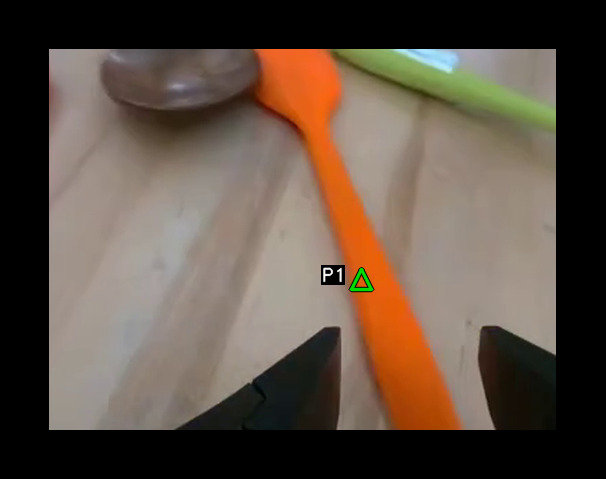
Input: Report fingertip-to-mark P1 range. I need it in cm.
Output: 3.9 cm
